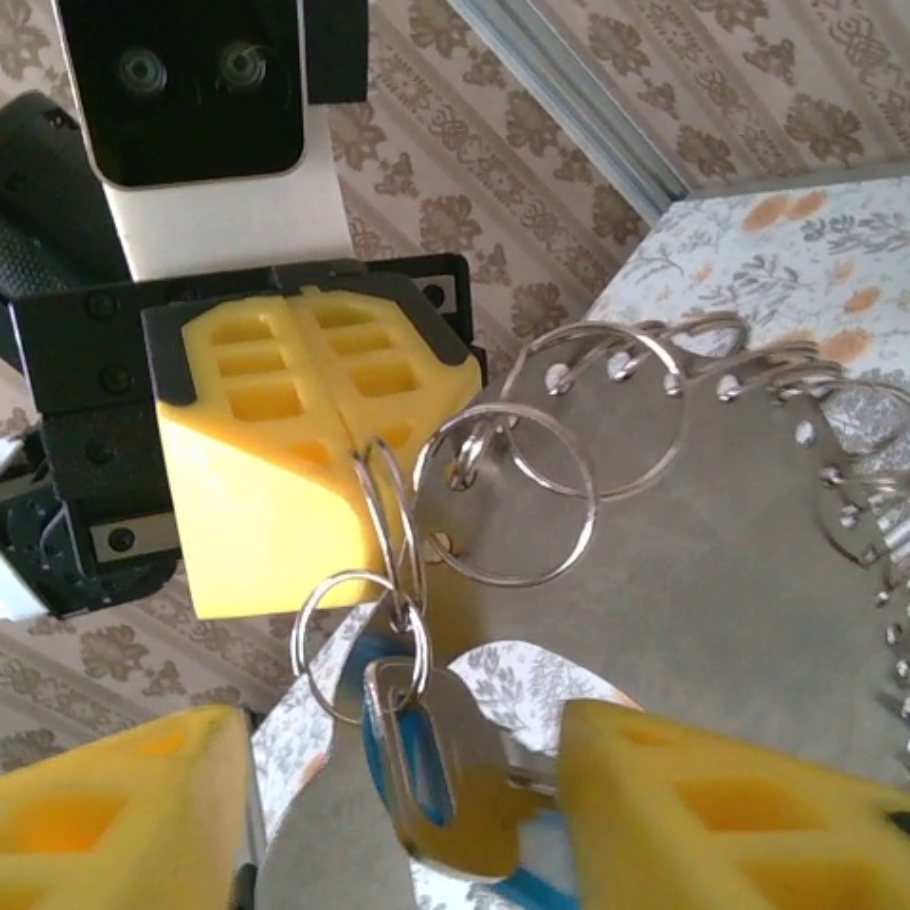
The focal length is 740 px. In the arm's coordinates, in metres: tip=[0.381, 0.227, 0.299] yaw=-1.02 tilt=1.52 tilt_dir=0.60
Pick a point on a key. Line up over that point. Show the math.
Key: at (444, 797)
Where the gripper would land: (401, 736)
Error right in the image: about 0.002 m
Error up in the image: about -0.007 m
Image right, in the arm's axes = (cos(yaw), sin(yaw)) = (cos(-1.02), sin(-1.02)) = (0.523, -0.852)
Image up, in the arm's axes = (-sin(yaw), cos(yaw)) = (0.852, 0.523)
Move = error right * image right + error up * image up = 0.002 * (0.523, -0.852) + (-0.007) * (0.852, 0.523) = (-0.005, -0.005) m
New position = tip + move = (0.381, 0.227) + (-0.005, -0.005) = (0.376, 0.222) m
Length of the move = sqrt((-0.005)^2 + (-0.005)^2) = 0.007 m
Lined up already (within 0.02 m)? 0.007 < 0.02, so yes
